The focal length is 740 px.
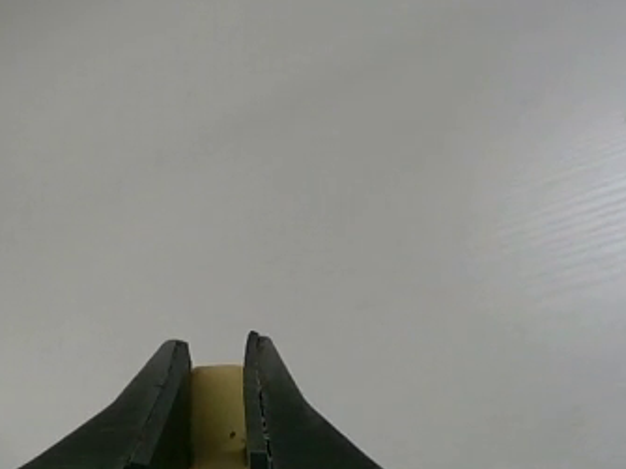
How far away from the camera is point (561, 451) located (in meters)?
0.31

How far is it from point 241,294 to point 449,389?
12.3 centimetres

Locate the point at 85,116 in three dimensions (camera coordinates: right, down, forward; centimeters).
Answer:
(-15.2, -7.9, 48.5)

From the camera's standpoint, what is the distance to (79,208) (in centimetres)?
46.8

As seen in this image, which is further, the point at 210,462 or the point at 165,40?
the point at 165,40

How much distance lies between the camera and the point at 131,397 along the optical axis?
106mm

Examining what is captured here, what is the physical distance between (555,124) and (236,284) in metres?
0.18

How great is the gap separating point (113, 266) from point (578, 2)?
290 millimetres

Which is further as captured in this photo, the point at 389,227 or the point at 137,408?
the point at 389,227

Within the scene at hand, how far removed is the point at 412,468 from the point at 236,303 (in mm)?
127

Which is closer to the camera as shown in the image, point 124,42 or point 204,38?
point 204,38

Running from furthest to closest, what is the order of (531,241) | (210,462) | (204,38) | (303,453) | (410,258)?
(204,38)
(410,258)
(531,241)
(210,462)
(303,453)

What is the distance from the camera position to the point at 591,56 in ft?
1.13

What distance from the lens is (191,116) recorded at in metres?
0.44

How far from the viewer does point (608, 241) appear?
1.066ft

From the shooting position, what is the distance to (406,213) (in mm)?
368

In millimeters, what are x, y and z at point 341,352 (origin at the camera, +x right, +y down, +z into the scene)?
(13, 58, 367)

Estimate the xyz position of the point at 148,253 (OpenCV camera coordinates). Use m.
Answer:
(-0.098, 0.011, 0.434)

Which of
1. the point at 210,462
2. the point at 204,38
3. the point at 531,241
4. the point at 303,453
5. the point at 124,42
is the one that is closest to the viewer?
the point at 303,453

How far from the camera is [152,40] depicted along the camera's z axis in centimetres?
47.2

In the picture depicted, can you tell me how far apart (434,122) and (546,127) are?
53mm

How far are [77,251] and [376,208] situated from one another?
202 millimetres

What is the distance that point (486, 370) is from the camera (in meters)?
0.34
